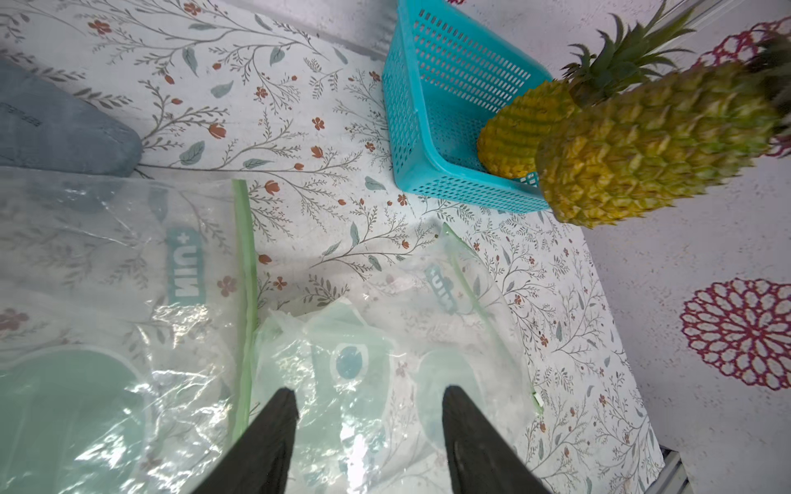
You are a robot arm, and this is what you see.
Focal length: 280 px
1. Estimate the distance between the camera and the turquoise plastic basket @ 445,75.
45.6cm
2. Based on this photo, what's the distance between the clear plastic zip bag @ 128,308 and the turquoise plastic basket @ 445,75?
49.6cm
